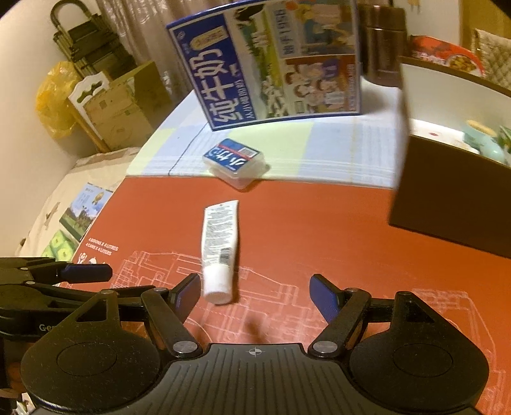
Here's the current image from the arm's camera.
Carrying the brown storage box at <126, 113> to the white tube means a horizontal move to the right in the frame.
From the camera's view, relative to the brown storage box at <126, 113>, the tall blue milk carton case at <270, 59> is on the right.
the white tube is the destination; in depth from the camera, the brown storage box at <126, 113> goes closer
